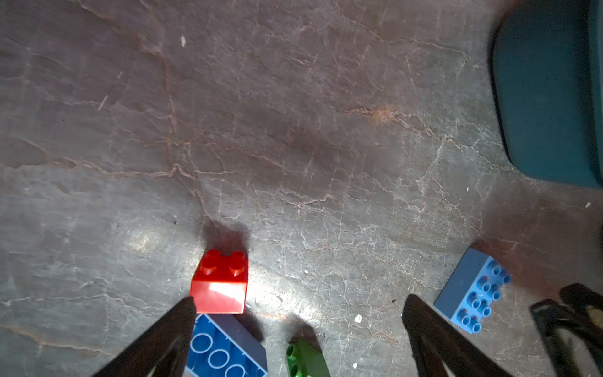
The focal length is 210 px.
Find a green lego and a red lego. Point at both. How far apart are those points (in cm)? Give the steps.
Green lego: at (306, 362), depth ≈ 15.6 cm
Red lego: at (218, 284), depth ≈ 12.3 cm
Gap across the image ≈ 8.5 cm
Depth gap = 15.6 − 12.3 = 3.3 cm
Distance = √(gap across the image² + depth gap²) = √(8.5² + 3.3²) = 9.1 cm
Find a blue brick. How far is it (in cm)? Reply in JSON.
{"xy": [478, 279], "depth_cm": 18.7}
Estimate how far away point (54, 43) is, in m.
0.116
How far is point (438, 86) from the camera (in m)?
0.172
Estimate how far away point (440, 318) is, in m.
0.076
